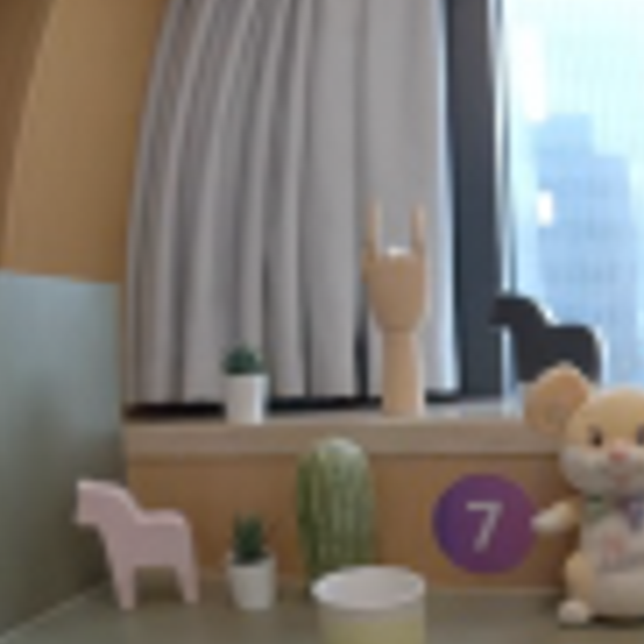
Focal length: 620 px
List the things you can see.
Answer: A pink horse figure, a dark horse figure, a wooden hand, two small potted plants, a cactus, a cup-like container, a plush animal, a round purple sign, a grey curtain and a window.
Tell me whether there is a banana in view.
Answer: No, there isn't one.
Is the distance from the camera to the green cactus near (343, 506) greater than the distance to the cream cup near (371, 633)? Answer yes or no.
Answer: yes
What is the distance between the camera and point (3, 230), in cm?
Answer: about 94.4cm
What's the depth of the purple number sign near (484, 520) in this frame, in cm?
Answer: about 64.8cm
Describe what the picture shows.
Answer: Small decorations, including horse figures, potted plants, a wooden hand and a plush animal, sit on a ledge and a lower surface beside a curtained window.
